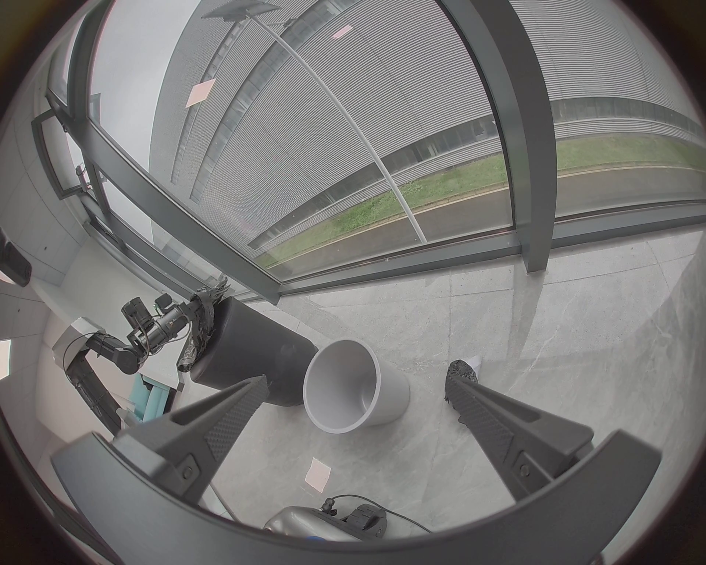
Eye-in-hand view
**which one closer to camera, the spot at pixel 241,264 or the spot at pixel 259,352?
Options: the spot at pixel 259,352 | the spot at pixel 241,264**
the spot at pixel 259,352

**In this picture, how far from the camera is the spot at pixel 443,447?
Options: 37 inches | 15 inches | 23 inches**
15 inches

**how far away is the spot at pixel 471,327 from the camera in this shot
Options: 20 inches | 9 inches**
20 inches

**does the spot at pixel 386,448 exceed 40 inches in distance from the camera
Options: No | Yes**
No

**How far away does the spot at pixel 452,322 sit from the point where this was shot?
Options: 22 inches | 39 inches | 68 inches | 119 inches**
22 inches

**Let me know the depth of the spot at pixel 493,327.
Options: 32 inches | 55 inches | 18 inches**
18 inches

